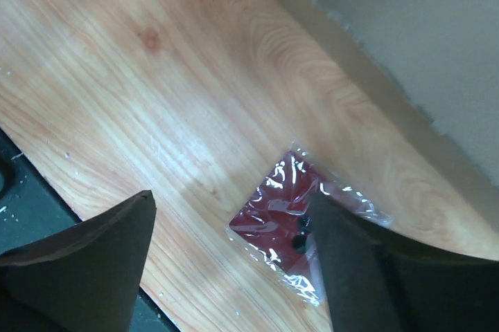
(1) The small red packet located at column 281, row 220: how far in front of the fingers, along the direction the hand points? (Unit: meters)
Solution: 0.006 meters
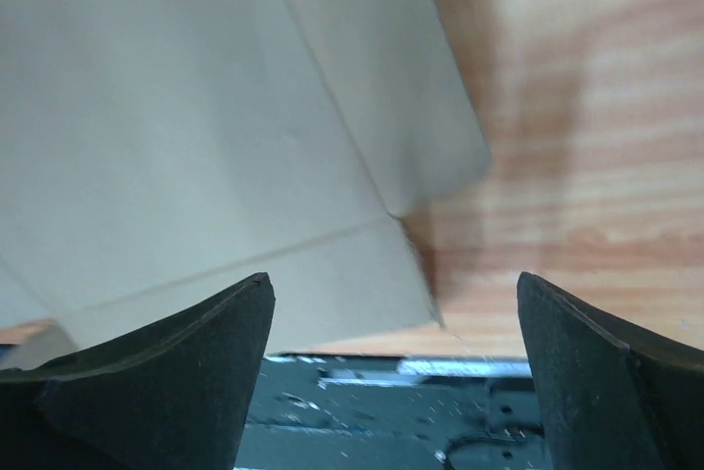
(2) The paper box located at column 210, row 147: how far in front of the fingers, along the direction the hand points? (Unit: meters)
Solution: 0.075 meters
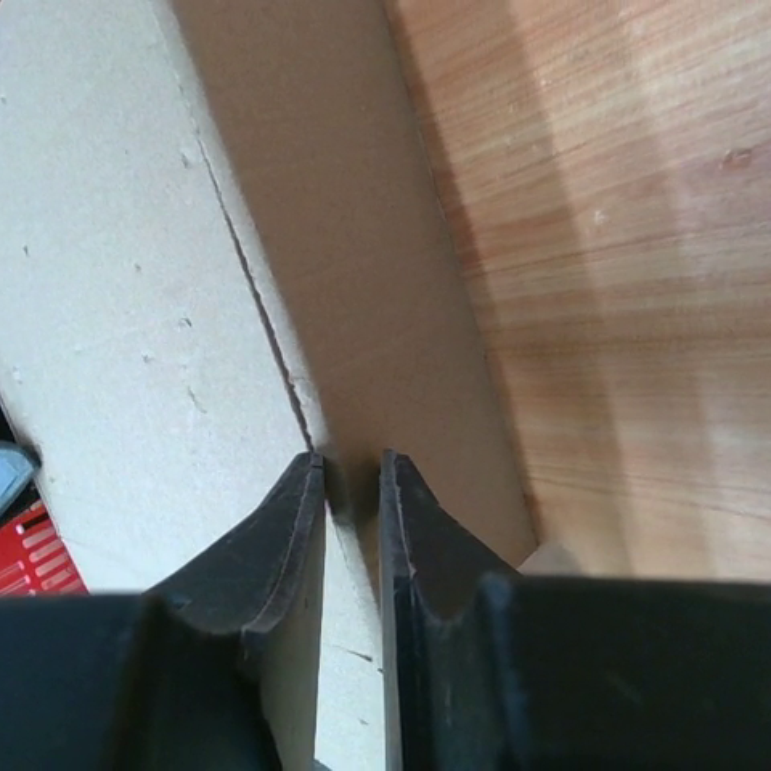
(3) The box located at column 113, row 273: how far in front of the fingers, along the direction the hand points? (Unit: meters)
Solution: 0.065 meters
